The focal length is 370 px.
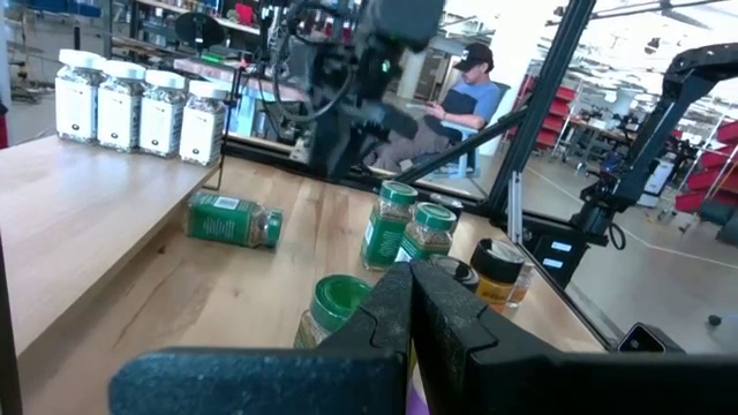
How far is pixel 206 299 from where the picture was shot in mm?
344

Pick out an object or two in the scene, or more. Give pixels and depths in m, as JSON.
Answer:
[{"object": "green jar", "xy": [236, 219], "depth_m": 0.432}]

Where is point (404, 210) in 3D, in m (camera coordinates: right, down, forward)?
(0.039, 0.000, 0.447)

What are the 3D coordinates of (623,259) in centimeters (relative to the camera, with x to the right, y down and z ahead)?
(233.5, 46.3, 343.4)

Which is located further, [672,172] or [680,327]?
[672,172]

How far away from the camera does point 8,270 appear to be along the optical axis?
251 mm

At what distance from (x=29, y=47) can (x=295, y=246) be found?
445.2 cm

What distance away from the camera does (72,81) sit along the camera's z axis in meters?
0.44

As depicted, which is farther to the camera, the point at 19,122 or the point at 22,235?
the point at 19,122

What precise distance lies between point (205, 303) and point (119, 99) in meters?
0.30

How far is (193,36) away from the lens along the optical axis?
8.265 ft

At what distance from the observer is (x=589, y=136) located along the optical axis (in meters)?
4.49

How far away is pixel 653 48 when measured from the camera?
13.295 feet

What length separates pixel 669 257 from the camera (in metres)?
3.81

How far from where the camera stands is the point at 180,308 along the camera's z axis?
32.5 cm

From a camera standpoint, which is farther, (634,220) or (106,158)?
(634,220)

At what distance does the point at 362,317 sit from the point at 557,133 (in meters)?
5.15

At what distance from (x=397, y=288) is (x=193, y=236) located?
410 mm
